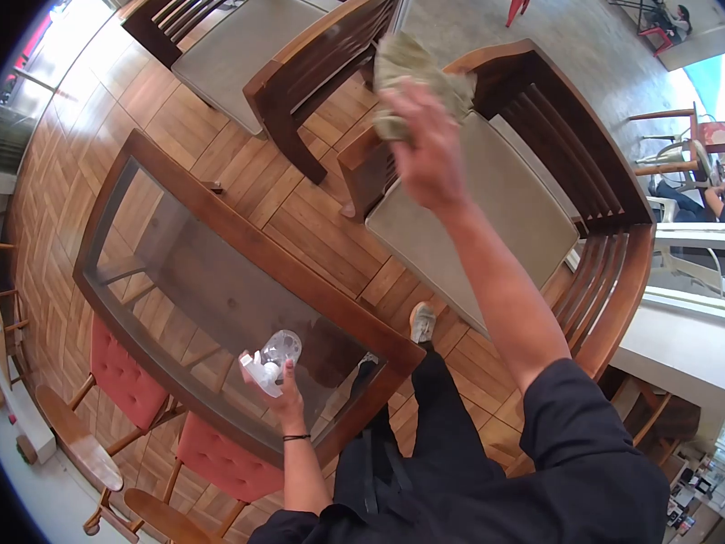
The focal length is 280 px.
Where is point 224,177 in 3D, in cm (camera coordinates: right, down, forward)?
(-61.2, -41.4, 107.6)

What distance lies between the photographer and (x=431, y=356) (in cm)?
100.2

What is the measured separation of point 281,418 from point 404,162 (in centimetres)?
45.5

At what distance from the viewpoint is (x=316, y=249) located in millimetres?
1124

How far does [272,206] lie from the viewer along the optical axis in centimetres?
111.0

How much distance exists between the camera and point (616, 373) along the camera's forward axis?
1.01 metres

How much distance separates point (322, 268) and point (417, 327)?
1.489 ft

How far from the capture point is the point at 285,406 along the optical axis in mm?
447

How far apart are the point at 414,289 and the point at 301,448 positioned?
84.3 cm

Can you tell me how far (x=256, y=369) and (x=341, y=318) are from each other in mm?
234

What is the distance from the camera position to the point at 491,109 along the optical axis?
24.66 inches

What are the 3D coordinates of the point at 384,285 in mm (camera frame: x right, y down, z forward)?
(92, 57, 1174)

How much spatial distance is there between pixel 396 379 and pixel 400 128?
1.765 feet

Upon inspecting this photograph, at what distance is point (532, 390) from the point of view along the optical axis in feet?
0.81

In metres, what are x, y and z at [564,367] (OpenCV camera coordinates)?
(0.219, 0.105, 0.235)

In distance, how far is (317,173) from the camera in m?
1.06

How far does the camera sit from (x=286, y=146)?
75.0 centimetres
